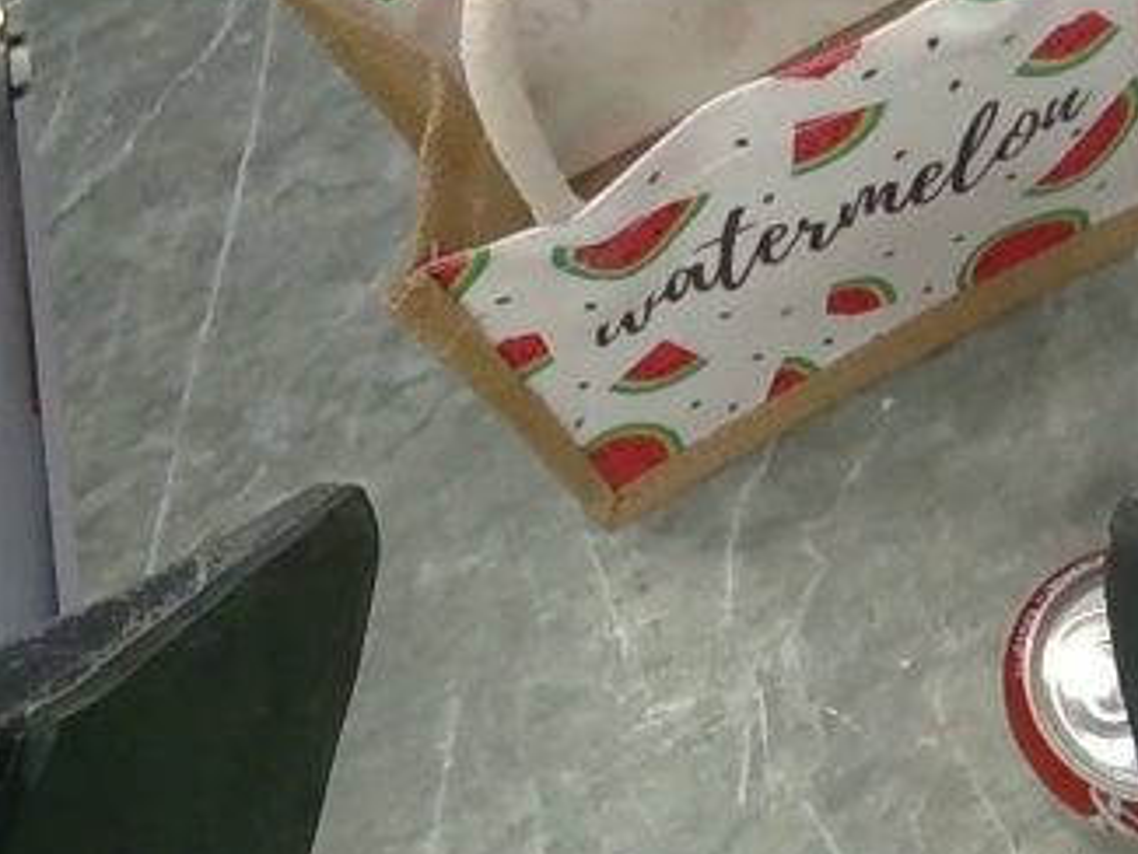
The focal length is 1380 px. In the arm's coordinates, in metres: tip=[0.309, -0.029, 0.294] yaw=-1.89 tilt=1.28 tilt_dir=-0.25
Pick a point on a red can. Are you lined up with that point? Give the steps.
Red can: pixel (1076, 694)
Going straight down, the gripper lands at: (976, 790)
Error right in the picture: about 0.032 m
Error up in the picture: about 0.008 m
Picture right, in the arm's axes = (cos(yaw), sin(yaw)) = (cos(-1.89), sin(-1.89)) = (-0.314, -0.949)
Picture up, in the arm's axes = (-sin(yaw), cos(yaw)) = (0.949, -0.314)
Move = error right * picture right + error up * picture up = 0.032 * (-0.314, -0.949) + 0.008 * (0.949, -0.314) = (-0.002, -0.033) m
New position = tip + move = (0.309, -0.029) + (-0.002, -0.033) = (0.307, -0.062) m
Length of the move = sqrt((-0.002)^2 + (-0.033)^2) = 0.033 m
Lined up (within 0.02 m)? 0.033 >= 0.02, so no
